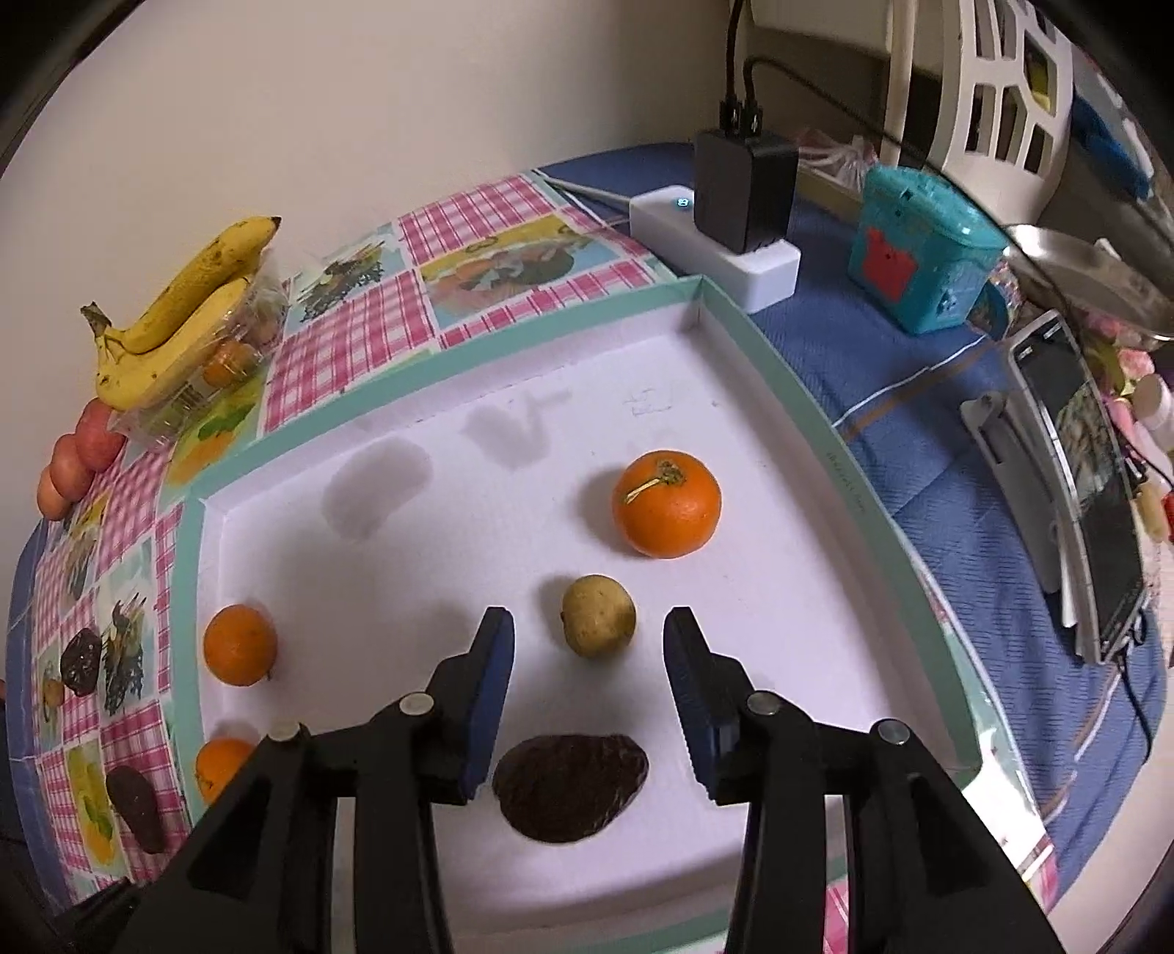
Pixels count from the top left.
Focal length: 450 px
- Does the small yellow-brown fruit at (599, 615) have a width larger than 40mm?
a) Yes b) No
- b)
- Measured against the small yellow-brown fruit at (599, 615), does the teal box at (916, 243) sit left or right in the frame?
a) right b) left
- a)
- With respect to the camera, is the dark wrinkled fruit at (571, 786) moved farther or closer when it's brought to the teal box at (916, 243)?
a) closer b) farther
- b)
- Can you tell me if the orange at (666, 503) is right or left of the teal box at (916, 243) in this shot?
a) right b) left
- b)
- What displacement of the dark wrinkled fruit at (571, 786), in camera-frame left/right, up/down and forward/back, would make it coincide with the orange at (666, 503)?
a) left 28mm; down 75mm; forward 32mm b) right 28mm; down 75mm; forward 32mm c) right 28mm; up 75mm; forward 32mm d) left 28mm; up 75mm; forward 32mm
- c)
- Relative to the photo, should the small yellow-brown fruit at (599, 615) be pushed down or up so it arrives at the dark wrinkled fruit at (571, 786)?
a) down b) up
- a)
- To bring the dark wrinkled fruit at (571, 786) over to the teal box at (916, 243), does the robot need to move it down or up in the image?
a) up b) down
- a)
